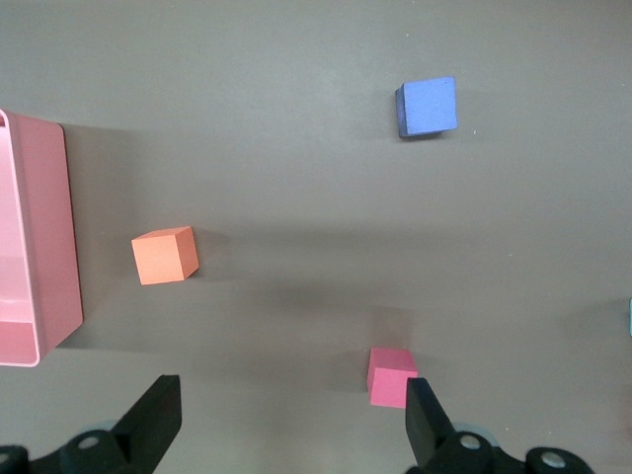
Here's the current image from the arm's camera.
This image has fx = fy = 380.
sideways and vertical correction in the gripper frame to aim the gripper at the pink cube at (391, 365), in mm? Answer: right by 111 / down by 144
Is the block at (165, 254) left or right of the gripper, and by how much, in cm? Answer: left by 19
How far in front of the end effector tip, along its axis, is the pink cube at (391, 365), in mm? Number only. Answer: 358
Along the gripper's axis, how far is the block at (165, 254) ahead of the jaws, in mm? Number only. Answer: 333
